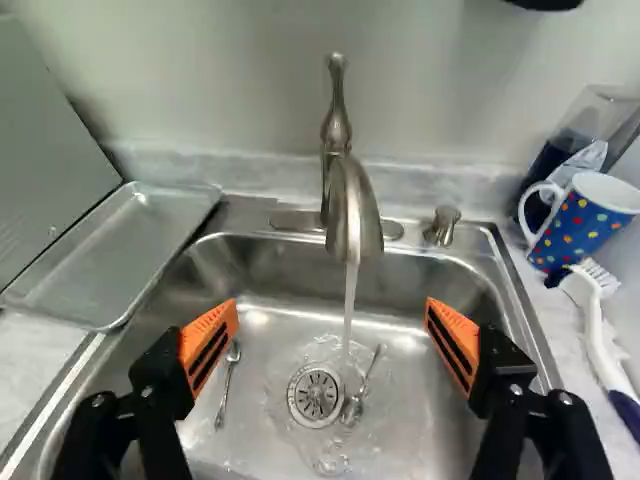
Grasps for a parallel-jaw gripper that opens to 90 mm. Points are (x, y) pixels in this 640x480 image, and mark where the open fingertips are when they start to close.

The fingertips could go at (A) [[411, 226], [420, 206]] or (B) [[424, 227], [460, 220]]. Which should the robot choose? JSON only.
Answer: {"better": "B", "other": "misses"}

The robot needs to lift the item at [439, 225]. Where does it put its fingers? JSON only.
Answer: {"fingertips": [[418, 219], [467, 231]]}

